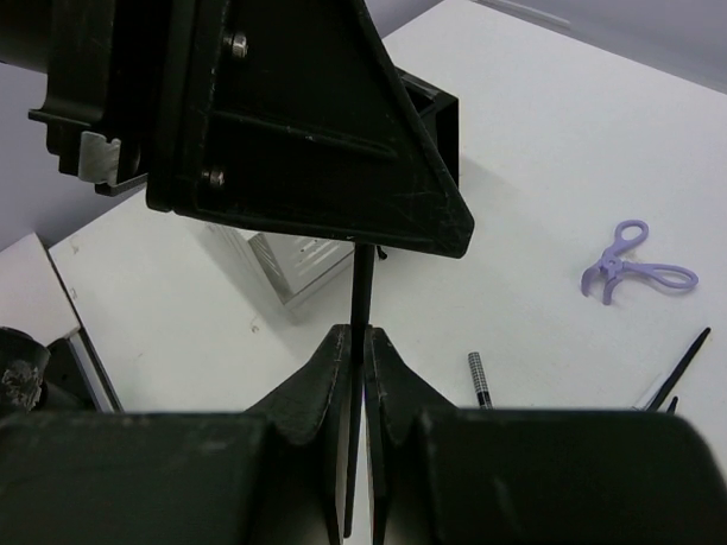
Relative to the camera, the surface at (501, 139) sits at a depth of 53.5 centimetres.
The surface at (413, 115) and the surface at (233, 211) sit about 5.0 centimetres from each other.
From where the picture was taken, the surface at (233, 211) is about 10.9 centimetres away.
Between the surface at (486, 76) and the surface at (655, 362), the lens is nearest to the surface at (655, 362).
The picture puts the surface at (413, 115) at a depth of 11.6 centimetres.
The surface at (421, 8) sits 75.3 centimetres from the camera.
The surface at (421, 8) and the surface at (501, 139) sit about 35.7 centimetres from each other.
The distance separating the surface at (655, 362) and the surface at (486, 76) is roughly 41.0 centimetres.
